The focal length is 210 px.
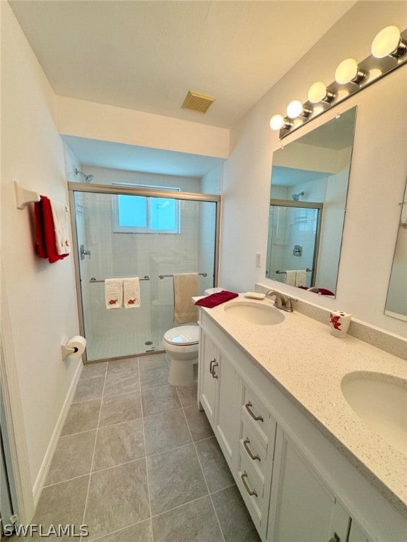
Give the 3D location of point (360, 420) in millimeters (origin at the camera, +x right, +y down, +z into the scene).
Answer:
(411, 392, 556)

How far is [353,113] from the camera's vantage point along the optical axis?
1.01m

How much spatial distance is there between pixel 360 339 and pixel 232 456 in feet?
2.90

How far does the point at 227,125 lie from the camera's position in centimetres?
207

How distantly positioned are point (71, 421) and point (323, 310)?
1.88 metres

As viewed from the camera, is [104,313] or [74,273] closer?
[74,273]

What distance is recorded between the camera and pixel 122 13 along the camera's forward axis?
1058 millimetres

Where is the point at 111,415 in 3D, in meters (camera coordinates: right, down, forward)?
(-0.70, 1.09, 1.61)

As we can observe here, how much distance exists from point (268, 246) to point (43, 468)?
6.37 ft

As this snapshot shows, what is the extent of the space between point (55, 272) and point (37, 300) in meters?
0.38

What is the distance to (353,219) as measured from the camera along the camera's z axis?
1037 millimetres

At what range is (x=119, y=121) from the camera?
1.83 metres

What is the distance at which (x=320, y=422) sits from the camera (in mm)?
547

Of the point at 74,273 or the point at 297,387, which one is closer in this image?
the point at 297,387

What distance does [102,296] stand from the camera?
2.46 meters

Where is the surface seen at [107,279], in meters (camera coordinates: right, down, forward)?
(-1.04, 0.09, 2.28)

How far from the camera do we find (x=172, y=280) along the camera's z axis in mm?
2641

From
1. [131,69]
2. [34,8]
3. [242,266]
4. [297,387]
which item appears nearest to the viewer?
[297,387]

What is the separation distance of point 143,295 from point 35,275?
1.51 metres

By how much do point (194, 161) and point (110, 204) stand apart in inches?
42.6

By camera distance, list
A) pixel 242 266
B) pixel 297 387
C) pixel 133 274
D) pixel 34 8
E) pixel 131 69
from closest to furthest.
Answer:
pixel 297 387 → pixel 34 8 → pixel 131 69 → pixel 242 266 → pixel 133 274

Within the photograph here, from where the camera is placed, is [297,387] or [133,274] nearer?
[297,387]

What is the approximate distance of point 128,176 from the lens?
272 cm
